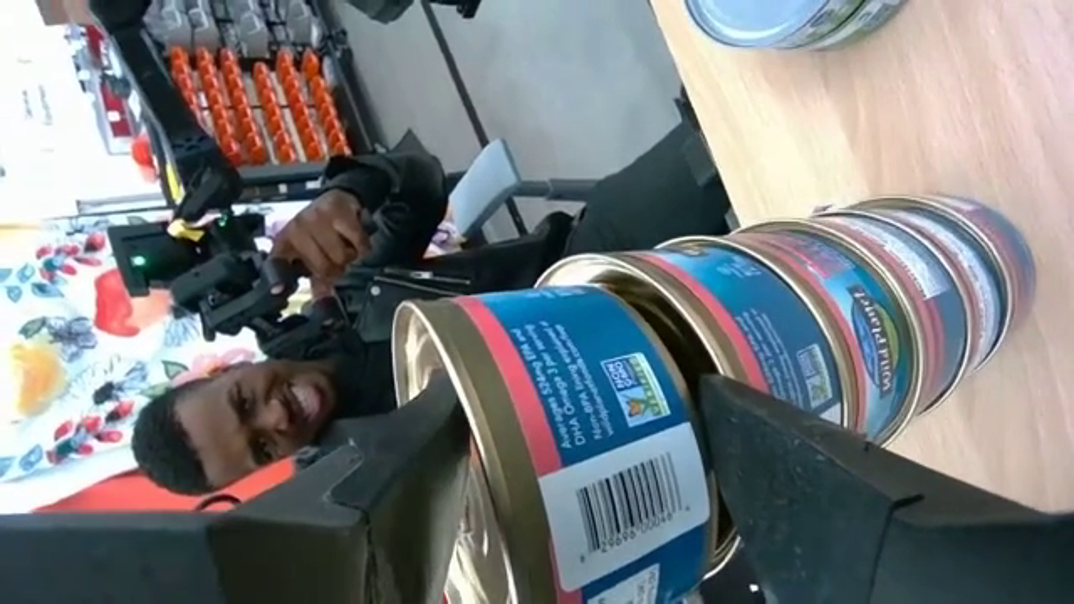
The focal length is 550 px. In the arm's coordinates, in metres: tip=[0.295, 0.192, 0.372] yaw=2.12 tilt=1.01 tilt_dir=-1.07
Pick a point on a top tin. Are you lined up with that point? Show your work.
Top tin: at (554, 438)
Going straight down, the gripper lands at: (991, 275)
Offset right in the image ≈ 0.014 m, after correcting for the viewing angle (in raw pixels, the point is left of the landing spot)
Offset up in the image ≈ 0.004 m
Image right, in the arm's axes = (cos(yaw), sin(yaw)) = (cos(2.12), sin(2.12)) = (-0.522, 0.853)
Image up, in the arm's axes = (-sin(yaw), cos(yaw)) = (-0.853, -0.522)
Move = offset right · image right + offset up · image up = 0.014 · (-0.522, 0.853) + 0.004 · (-0.853, -0.522) = (-0.011, 0.010) m
Target = tip + move = (0.295, 0.192) + (-0.011, 0.010) = (0.284, 0.202) m
Distance to move = √((-0.011)² + 0.010²) = 0.015 m
Lined up (within 0.02 m)? 0.015 < 0.02, so yes
